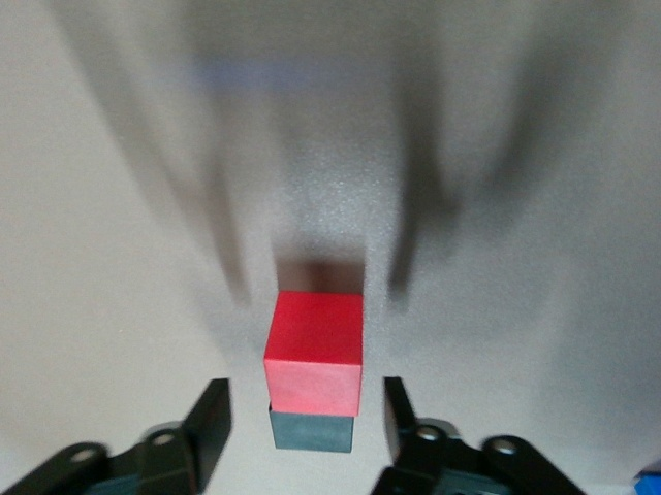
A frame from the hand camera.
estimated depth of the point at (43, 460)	11.6 inches
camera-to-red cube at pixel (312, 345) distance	5.8 inches
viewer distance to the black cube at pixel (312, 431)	6.7 inches
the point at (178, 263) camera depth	6.5 inches
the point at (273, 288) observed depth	6.7 inches
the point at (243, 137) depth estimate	5.1 inches
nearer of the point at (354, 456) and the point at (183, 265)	the point at (183, 265)
